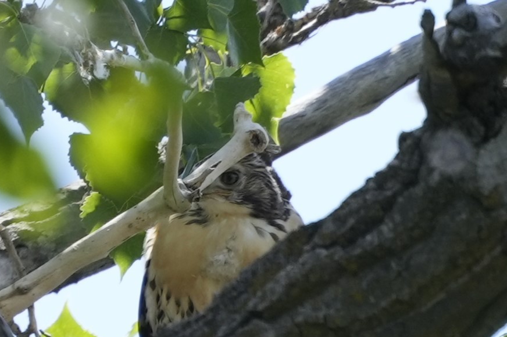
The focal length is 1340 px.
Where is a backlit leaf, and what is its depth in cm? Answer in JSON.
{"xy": [271, 90], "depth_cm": 134.3}
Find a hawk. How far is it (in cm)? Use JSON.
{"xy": [213, 242], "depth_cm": 150.1}
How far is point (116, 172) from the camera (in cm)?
113.8
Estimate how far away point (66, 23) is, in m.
1.054
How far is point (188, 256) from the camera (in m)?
1.502
